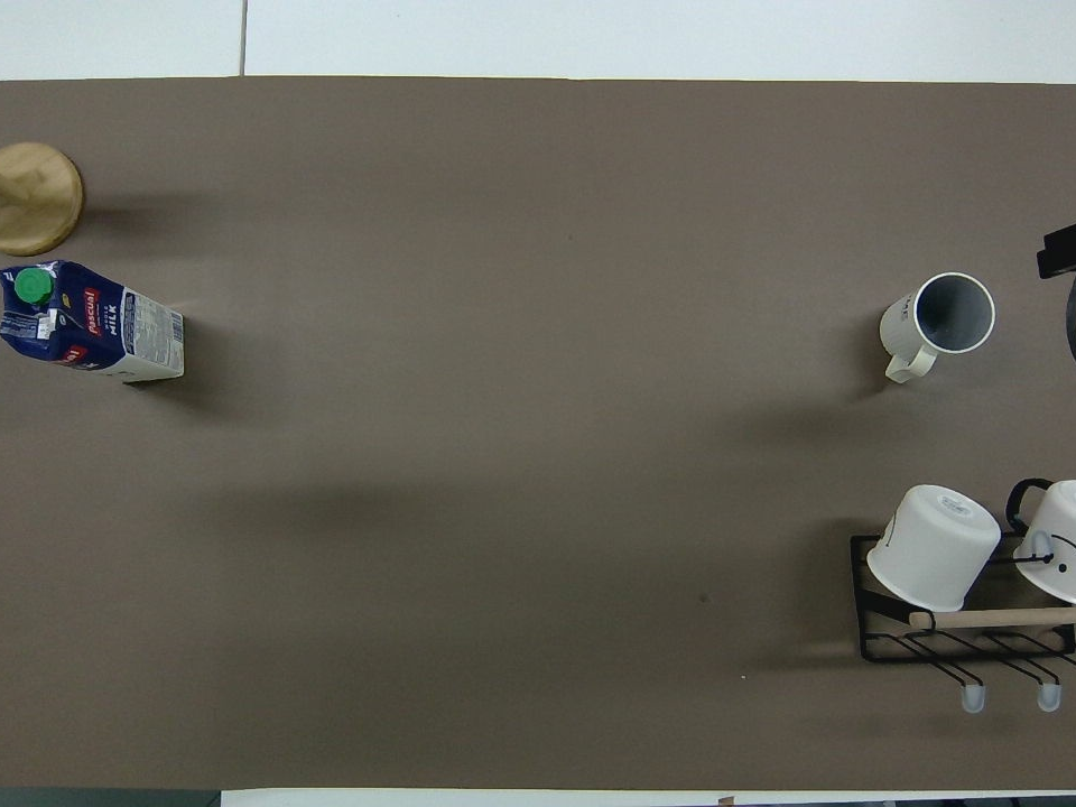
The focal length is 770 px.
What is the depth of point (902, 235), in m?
0.878
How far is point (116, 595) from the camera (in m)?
0.835
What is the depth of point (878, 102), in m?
0.892
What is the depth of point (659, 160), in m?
0.886
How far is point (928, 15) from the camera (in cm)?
91.0
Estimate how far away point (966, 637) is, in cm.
82.2
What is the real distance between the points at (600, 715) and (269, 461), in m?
0.454
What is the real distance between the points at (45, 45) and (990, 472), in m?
1.199
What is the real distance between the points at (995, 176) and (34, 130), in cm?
111.2
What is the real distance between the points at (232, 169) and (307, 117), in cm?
10.6
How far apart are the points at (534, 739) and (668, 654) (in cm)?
16.9
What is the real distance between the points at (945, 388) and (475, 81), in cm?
63.6
